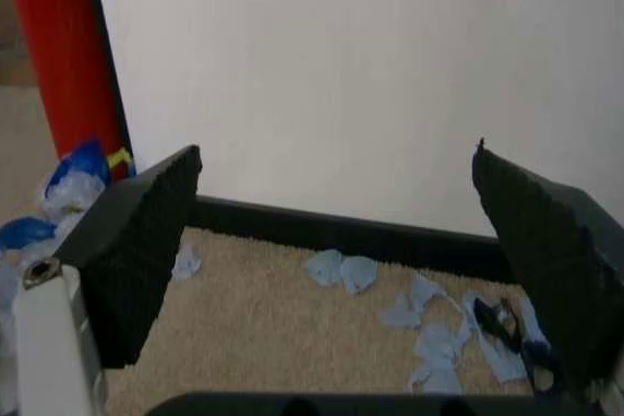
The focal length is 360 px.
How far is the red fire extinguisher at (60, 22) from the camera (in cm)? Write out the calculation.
Actual size ≈ 11.8 cm
Opposite edges: (23, 30), (100, 14)
Apparent size = √((100 − 23)² + (30 − 14)²) = 79 px
Distance = focal length × actual size ÷ apparent size = 360 × 11.8 ÷ 79 = 53.8 cm
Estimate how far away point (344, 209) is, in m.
0.523
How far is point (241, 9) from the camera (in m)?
0.475
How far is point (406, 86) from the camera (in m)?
0.444
